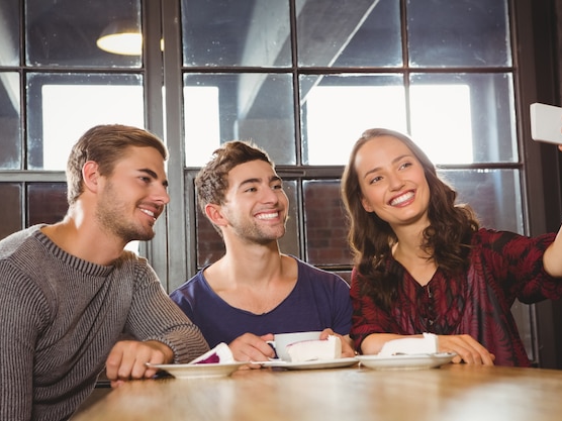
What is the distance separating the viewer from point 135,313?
7.60 feet

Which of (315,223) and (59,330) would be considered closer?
(59,330)

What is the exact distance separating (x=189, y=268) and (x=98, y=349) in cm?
86

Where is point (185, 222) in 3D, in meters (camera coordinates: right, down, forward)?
(-0.36, 0.05, 3.14)

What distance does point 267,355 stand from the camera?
1.97 metres

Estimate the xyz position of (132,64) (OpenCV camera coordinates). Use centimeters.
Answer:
(-58, -57, 322)

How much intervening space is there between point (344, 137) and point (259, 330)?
103cm

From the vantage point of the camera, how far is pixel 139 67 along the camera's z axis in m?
3.22

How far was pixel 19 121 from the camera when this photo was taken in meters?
3.14

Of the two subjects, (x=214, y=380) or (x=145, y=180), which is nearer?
(x=214, y=380)

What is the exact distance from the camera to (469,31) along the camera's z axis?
3.41 meters

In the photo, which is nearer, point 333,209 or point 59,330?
point 59,330

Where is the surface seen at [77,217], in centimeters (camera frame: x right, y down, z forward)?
(-59, 2, 239)

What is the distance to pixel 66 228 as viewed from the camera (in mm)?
2326

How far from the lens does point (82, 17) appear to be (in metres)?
3.24

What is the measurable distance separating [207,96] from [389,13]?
83cm

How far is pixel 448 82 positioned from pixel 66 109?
60.2 inches

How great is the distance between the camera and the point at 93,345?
7.45 feet

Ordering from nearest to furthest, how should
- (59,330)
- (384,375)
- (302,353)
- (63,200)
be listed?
(384,375), (302,353), (59,330), (63,200)

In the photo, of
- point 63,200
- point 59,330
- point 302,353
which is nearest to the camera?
point 302,353

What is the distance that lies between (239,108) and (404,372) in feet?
6.30

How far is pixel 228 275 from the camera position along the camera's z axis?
2.75 metres

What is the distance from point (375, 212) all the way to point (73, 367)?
98 cm
